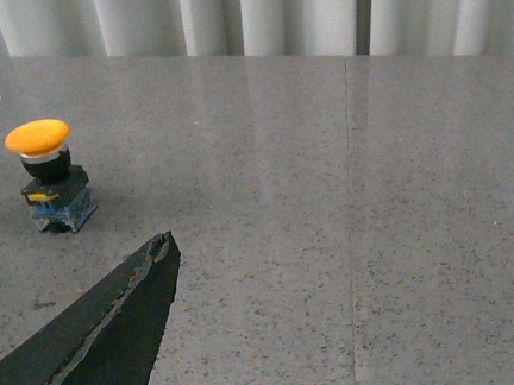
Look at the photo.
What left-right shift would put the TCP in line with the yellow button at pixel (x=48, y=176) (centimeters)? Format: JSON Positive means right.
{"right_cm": -19.5}
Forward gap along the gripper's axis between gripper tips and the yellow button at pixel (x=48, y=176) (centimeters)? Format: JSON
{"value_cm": 19.3}
